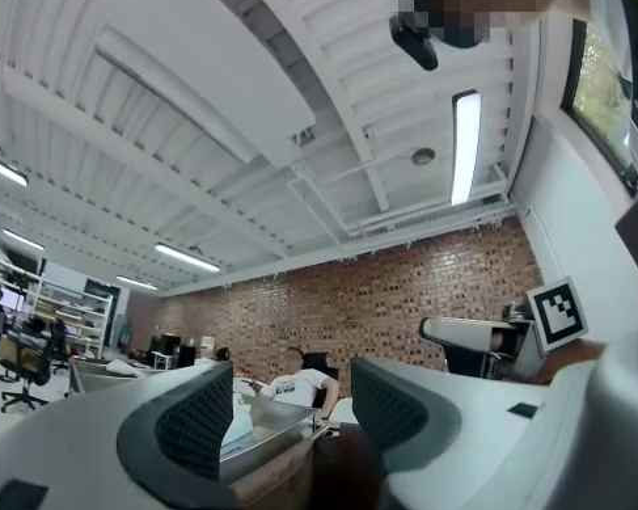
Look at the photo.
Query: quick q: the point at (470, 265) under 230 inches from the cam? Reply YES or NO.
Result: YES
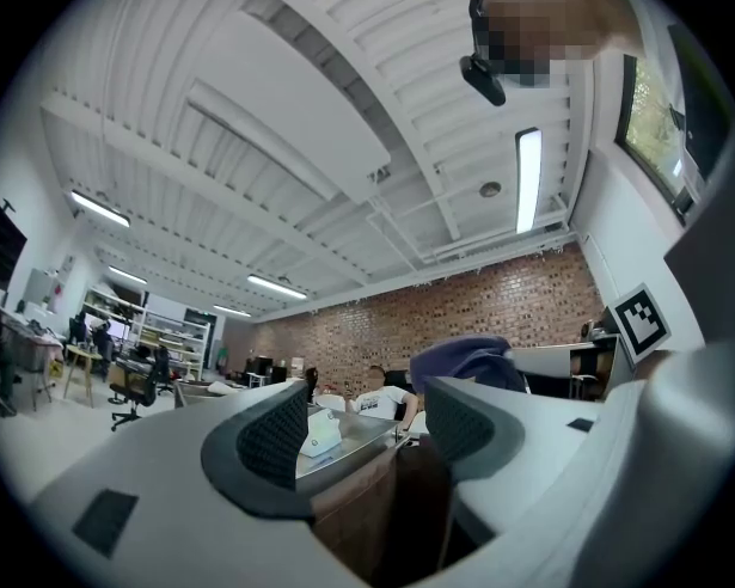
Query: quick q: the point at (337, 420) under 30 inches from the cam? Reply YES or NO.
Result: YES
